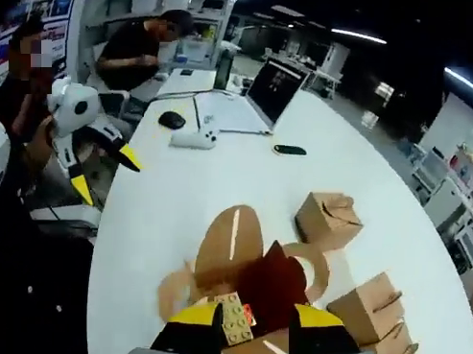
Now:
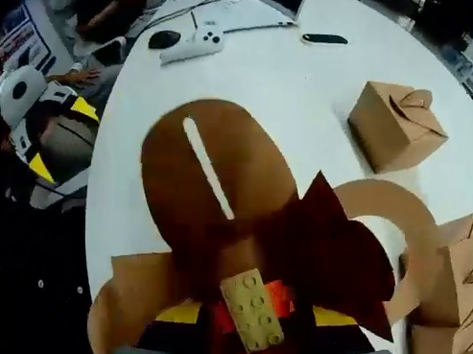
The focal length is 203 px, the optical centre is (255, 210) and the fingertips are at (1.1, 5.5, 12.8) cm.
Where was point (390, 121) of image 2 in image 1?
[320, 217]
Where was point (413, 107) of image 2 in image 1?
[338, 208]
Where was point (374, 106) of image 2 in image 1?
[312, 208]
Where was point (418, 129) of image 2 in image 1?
[339, 222]
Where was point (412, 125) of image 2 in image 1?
[335, 220]
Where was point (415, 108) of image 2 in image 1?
[340, 208]
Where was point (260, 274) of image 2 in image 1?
[238, 295]
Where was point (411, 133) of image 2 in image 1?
[333, 225]
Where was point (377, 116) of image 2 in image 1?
[312, 214]
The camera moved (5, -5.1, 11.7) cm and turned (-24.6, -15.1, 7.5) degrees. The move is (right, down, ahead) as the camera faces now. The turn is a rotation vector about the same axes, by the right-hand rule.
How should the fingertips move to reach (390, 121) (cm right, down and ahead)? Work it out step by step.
In image 1: (320, 217)
Lens distortion: too large to triangulate
Depth by eye ~ 17.2 cm
Right of the camera ~ 14.8 cm
Down from the camera ~ -9.8 cm
From the fingertips = (right, down, depth) - fingertips = (14.8, -9.8, 17.2) - (1.1, 5.5, 12.8) = (13.7, -15.3, 4.4) cm
Between the fingers? no
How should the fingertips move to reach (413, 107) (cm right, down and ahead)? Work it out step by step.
In image 1: (338, 208)
Lens distortion: too large to triangulate
Depth by eye ~ 16.0 cm
Right of the camera ~ 18.4 cm
Down from the camera ~ -12.0 cm
From the fingertips = (right, down, depth) - fingertips = (18.4, -12.0, 16.0) - (1.1, 5.5, 12.8) = (17.3, -17.5, 3.2) cm
Between the fingers? no
